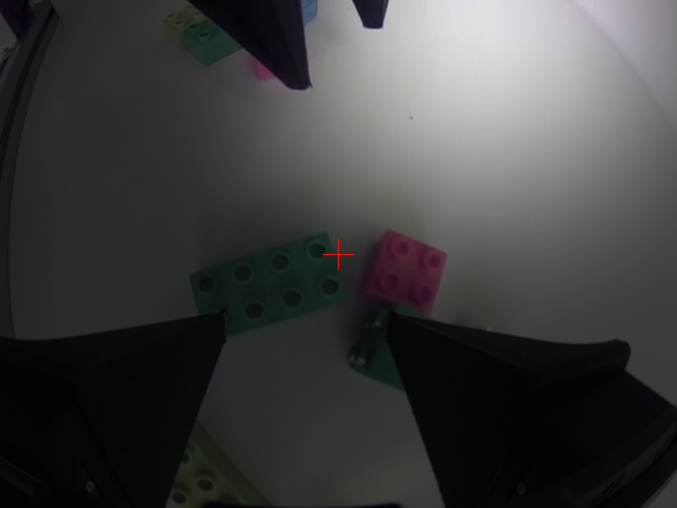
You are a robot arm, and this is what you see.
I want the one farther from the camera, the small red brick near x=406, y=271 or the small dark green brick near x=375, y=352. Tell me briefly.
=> The small red brick is the farther one.
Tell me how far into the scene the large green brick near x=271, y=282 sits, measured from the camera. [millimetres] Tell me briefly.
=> Its depth is about 129 millimetres.
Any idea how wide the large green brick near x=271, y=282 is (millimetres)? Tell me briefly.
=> Looks like 30 millimetres.
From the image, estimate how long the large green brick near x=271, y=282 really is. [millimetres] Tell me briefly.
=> Looks like 61 millimetres.
